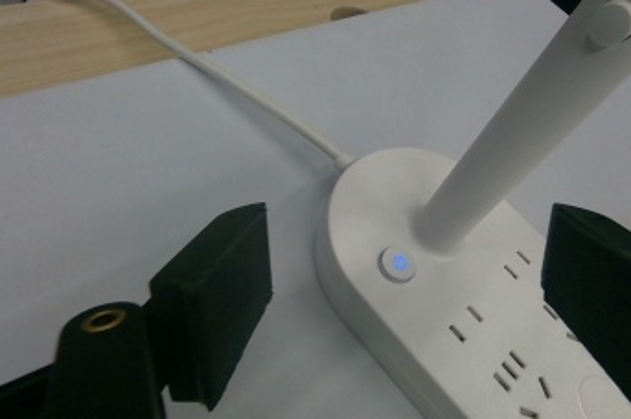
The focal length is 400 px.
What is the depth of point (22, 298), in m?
0.15
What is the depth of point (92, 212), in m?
0.17
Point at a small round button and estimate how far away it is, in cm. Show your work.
Location: (396, 261)
Edge pixels: (382, 257), (414, 274)
Size in the image = √((414 - 382)² + (274 - 257)²) = 36 px
Actual size ≈ 1.5 cm
Distance from the camera = focal length · actual size / size in the image = 400 · 1.5 / 36 = 16.7 cm
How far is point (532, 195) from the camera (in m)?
0.26
